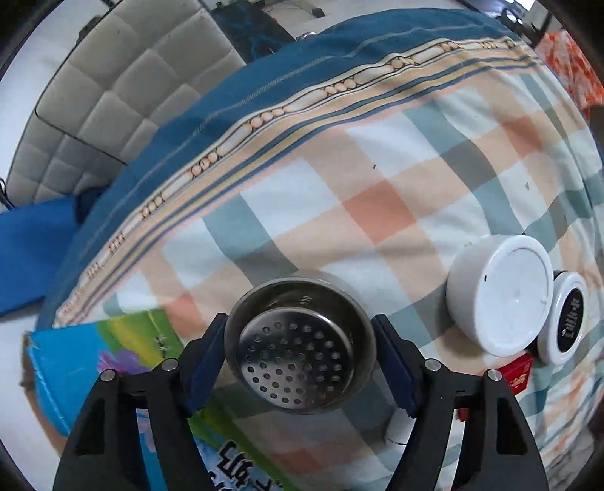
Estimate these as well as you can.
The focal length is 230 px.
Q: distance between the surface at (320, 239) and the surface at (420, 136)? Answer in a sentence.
The direct distance between the surface at (320, 239) and the surface at (420, 136) works out to 93 millimetres.
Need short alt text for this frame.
Black gripper fingers around a perforated metal item over a checked cloth with containers and a colorful package nearby.
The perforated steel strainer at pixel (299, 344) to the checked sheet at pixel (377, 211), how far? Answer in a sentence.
As the crow flies, the perforated steel strainer at pixel (299, 344) to the checked sheet at pixel (377, 211) is 84 millimetres.
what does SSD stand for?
Solid-state drive
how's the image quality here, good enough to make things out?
Yes, it's reasonably well lit and the main items are clear enough to make out, though a bit soft.
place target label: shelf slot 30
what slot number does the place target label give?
The label gives shelf slot 30.
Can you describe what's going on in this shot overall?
A gripper with two black fingers is positioned around a round metal item with a perforated base, above a checked cloth with a blue border. White-lidded containers sit to the right and a colorful package lies at the lower left. A padded grey chair or cushion is visible at the upper left.
